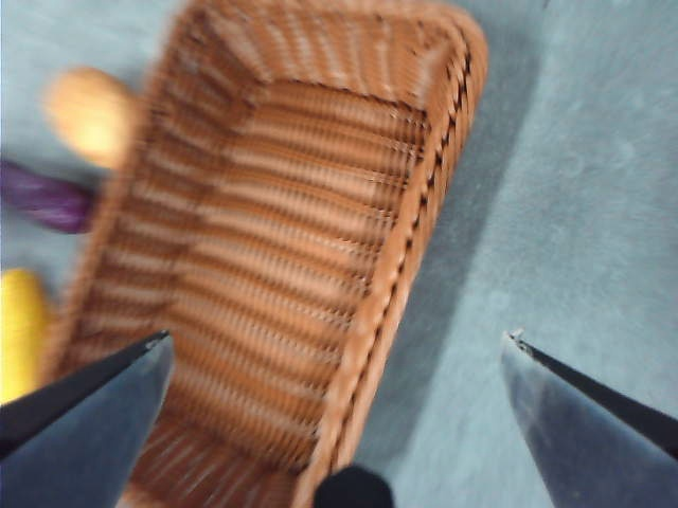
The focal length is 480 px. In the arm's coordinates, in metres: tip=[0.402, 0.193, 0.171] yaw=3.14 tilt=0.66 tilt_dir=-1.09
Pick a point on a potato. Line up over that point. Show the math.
Potato: at (90, 115)
Spot straight below the gripper: (433, 349)
Error right in the picture ≈ -0.204 m
Error up in the picture ≈ 0.145 m
Picture right, in the arm's axes = (cos(yaw), sin(yaw)) = (cos(3.14), sin(3.14)) = (-1.000, 0.002)
Picture up, in the arm's axes = (-sin(yaw), cos(yaw)) = (-0.002, -1.000)
Move = error right · picture right + error up · picture up = -0.204 · (-1.000, 0.002) + 0.145 · (-0.002, -1.000) = (0.204, -0.145) m
New position = tip + move = (0.402, 0.193) + (0.204, -0.145) = (0.606, 0.048) m
Length of the move = √(0.204² + (-0.145)²) = 0.250 m
Already lined up (within 0.02 m)? 0.250 ≥ 0.02, so no
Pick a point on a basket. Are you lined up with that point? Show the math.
Basket: at (287, 255)
Spot straight below the gripper: (433, 349)
Error right in the picture ≈ -0.089 m
Error up in the picture ≈ 0.058 m
Picture right, in the arm's axes = (cos(yaw), sin(yaw)) = (cos(3.14), sin(3.14)) = (-1.000, 0.002)
Picture up, in the arm's axes = (-sin(yaw), cos(yaw)) = (-0.002, -1.000)
Move = error right · picture right + error up · picture up = -0.089 · (-1.000, 0.002) + 0.058 · (-0.002, -1.000) = (0.089, -0.058) m
New position = tip + move = (0.402, 0.193) + (0.089, -0.058) = (0.491, 0.135) m
Length of the move = √(0.089² + (-0.058)²) = 0.106 m
Lined up (within 0.02 m)? 0.106 ≥ 0.02, so no
